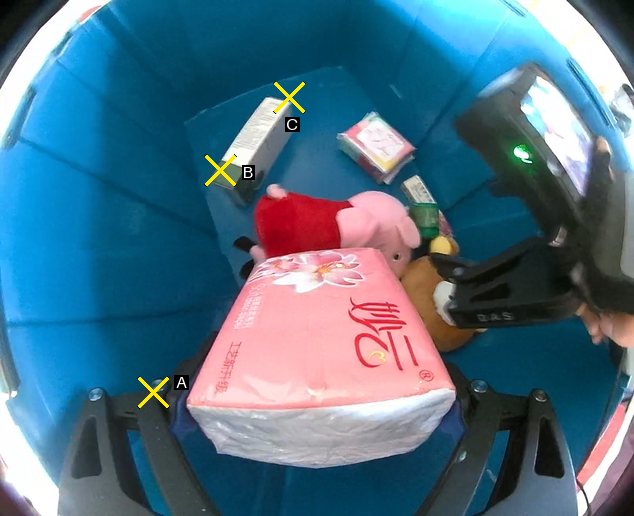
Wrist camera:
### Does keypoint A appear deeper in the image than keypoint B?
No.

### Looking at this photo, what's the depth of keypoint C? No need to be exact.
Approximately 34 cm.

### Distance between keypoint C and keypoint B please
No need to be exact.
Approximately 20 cm.

